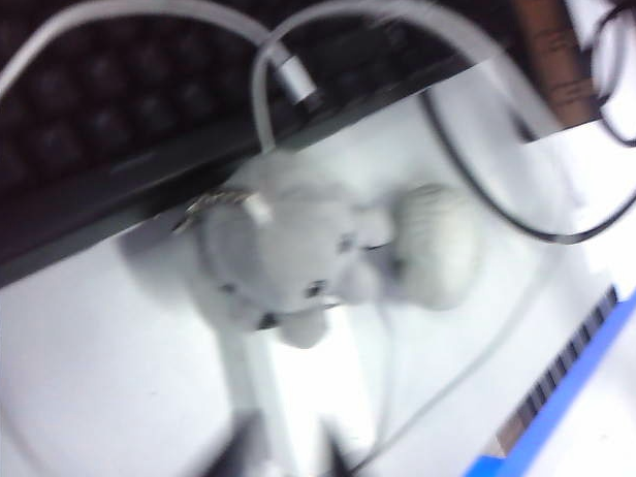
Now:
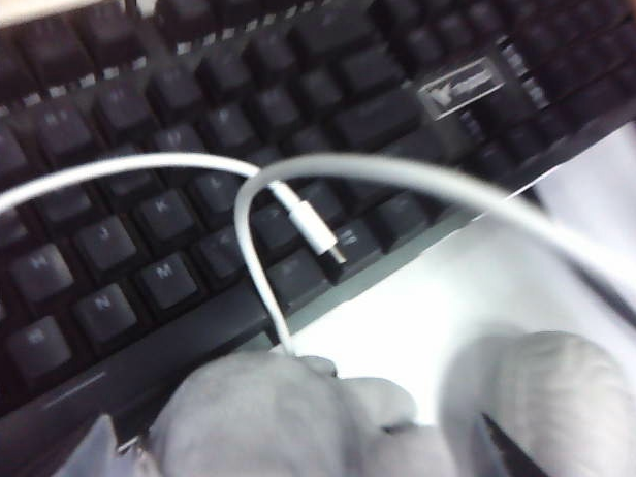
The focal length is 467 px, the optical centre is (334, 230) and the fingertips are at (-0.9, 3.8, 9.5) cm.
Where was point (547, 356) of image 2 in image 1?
[430, 194]
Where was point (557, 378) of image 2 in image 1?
[435, 205]
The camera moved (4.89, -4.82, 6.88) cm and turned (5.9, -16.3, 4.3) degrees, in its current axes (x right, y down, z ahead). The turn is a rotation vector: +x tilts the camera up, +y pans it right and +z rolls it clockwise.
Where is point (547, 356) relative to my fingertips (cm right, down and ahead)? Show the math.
Same point in image 1: (430, 194)
Lens distortion: small
With the camera's turn undone = (430, 194) rotated by (-5.9, 16.3, -4.3) degrees = (579, 228)
Parallax in y = 228 − 356 = -128 px
Pixels from centre = 228 − 230 = -2 px
Depth = (focal length × move down − pixels from centre × move ahead) ÷ parallax = (467 × (-4.82) − (-2) × 6.88) ÷ (-128) = (-2250.94 − (-13.76)) ÷ (-128) = -2237.18 ÷ (-128) = 17.5 cm
Right of the camera = (x − centre x) × depth ÷ focal length = (547 − 334) × 17.5 ÷ 467 = 8.0 cm
Down from the camera = (y − centre y) × depth ÷ focal length = (356 − 230) × 17.5 ÷ 467 = 4.7 cm
From the fingertips = (right, down, depth) − fingertips = (8.0, 4.7, 17.5) − (-0.9, 3.8, 9.5) = (8.9, 0.9, 8.0) cm
Is that point where the fingertips would close? no
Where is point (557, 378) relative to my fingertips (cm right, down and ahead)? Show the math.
Same point in image 1: (435, 205)
Lens distortion: small
With the camera's turn undone = (435, 205) rotated by (-5.9, 16.3, -4.3) degrees = (587, 240)
Parallax in y = 240 − 378 = -138 px
Pixels from centre = 240 − 230 = 10 px
Depth = (focal length × move down − pixels from centre × move ahead) ÷ parallax = (467 × (-4.82) − 10 × 6.88) ÷ (-138) = (-2250.94 − 68.8) ÷ (-138) = -2319.74 ÷ (-138) = 16.8 cm
Right of the camera = (x − centre x) × depth ÷ focal length = (557 − 334) × 16.8 ÷ 467 = 8.0 cm
Down from the camera = (y − centre y) × depth ÷ focal length = (378 − 230) × 16.8 ÷ 467 = 5.3 cm
From the fingertips = (right, down, depth) − fingertips = (8.0, 5.3, 16.8) − (-0.9, 3.8, 9.5) = (8.9, 1.5, 7.3) cm
Is that point where the fingertips would close? no
